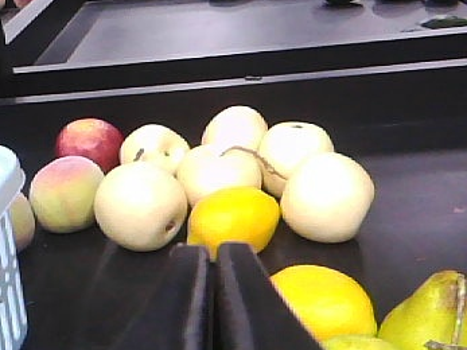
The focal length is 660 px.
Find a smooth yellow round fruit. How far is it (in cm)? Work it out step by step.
Position in the image: (238, 214)
Endpoints: (188, 224), (278, 216)
Size in pixels = sqrt((278 - 188)^2 + (224 - 216)^2) = 90 px
True size: about 8.1 cm
Distance = focal length * true size / size in pixels = 660 * 8.1 / 90 = 59.4 cm
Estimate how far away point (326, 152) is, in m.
0.617
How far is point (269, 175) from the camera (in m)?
0.656
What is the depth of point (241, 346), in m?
0.083
